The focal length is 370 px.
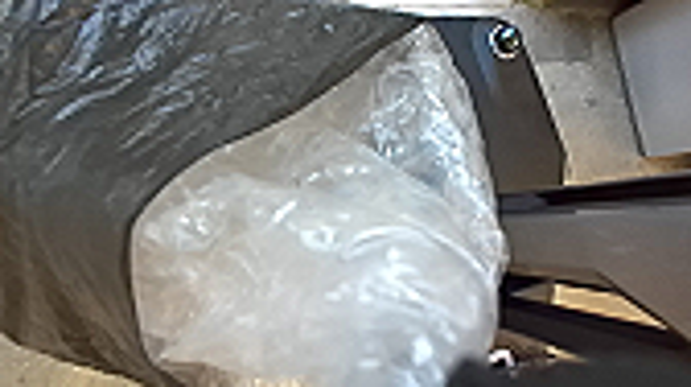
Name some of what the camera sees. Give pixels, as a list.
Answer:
- bag (71, 166)

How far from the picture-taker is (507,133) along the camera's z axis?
543mm

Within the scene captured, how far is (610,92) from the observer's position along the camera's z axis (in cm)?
106.7

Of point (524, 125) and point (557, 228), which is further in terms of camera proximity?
point (524, 125)

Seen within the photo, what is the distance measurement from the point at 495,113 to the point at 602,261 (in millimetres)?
409

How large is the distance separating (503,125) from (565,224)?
1.308 ft

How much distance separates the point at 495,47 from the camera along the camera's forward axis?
550mm

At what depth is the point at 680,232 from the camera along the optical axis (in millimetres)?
152

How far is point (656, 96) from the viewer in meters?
1.037

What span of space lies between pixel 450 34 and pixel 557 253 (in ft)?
1.414

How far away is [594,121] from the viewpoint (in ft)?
3.397

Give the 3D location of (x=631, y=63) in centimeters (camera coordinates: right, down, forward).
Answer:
(82.1, -37.4, 106.9)

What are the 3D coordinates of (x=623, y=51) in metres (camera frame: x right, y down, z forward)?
(0.806, -0.414, 1.081)

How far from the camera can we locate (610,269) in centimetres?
16.8

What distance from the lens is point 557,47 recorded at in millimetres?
1015

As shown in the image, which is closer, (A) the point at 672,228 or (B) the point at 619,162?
(A) the point at 672,228

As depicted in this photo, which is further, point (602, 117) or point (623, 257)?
point (602, 117)

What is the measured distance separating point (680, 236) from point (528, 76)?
0.482 meters
